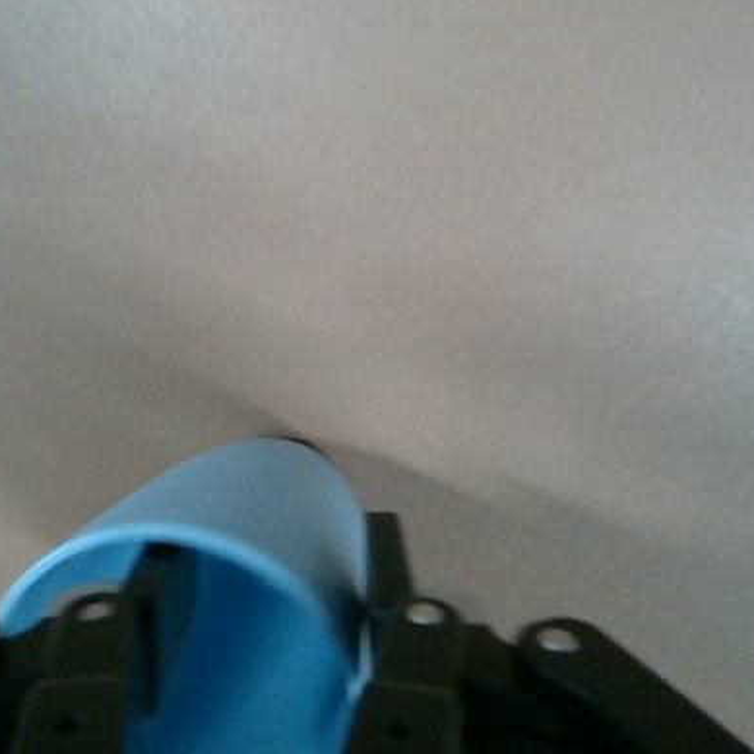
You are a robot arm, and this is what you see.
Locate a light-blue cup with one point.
column 243, row 543
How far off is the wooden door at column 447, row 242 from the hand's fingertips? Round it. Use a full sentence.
I don't see any wooden door in this image.
